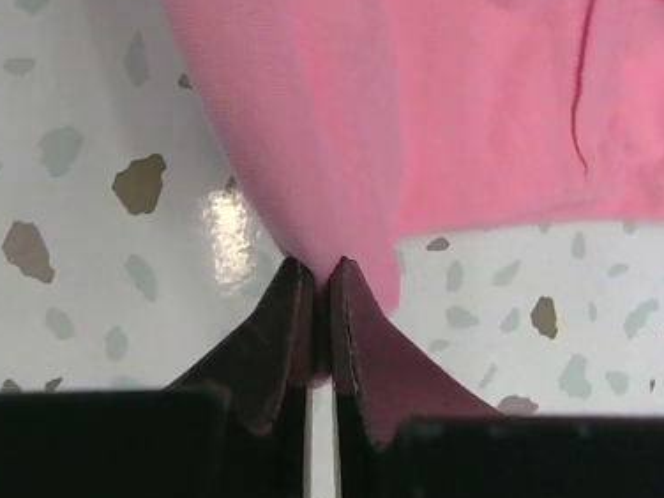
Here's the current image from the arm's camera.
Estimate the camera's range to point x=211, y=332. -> 0.233m
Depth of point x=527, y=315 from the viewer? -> 0.271m
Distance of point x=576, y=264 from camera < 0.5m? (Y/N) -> Y
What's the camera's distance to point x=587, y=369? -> 0.289m
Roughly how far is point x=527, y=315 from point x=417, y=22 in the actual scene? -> 0.123m
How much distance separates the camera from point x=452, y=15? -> 0.214m
